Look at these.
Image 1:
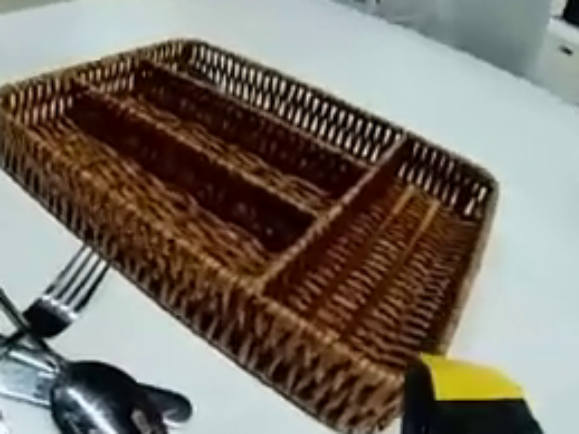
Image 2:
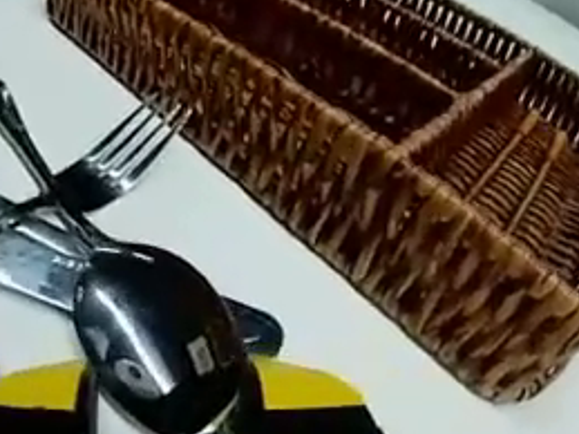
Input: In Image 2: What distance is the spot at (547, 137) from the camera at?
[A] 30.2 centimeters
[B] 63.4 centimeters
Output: [A]
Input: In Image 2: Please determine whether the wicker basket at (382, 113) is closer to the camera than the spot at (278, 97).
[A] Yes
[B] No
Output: [B]
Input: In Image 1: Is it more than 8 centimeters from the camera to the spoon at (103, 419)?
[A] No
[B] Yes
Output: [B]
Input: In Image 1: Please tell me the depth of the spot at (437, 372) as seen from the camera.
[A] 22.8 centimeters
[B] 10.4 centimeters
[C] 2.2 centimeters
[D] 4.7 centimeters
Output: [B]
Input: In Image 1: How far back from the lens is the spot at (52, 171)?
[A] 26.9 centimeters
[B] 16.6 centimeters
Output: [A]
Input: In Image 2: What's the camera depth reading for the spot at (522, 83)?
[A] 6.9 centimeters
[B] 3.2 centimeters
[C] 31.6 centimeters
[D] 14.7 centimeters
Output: [C]
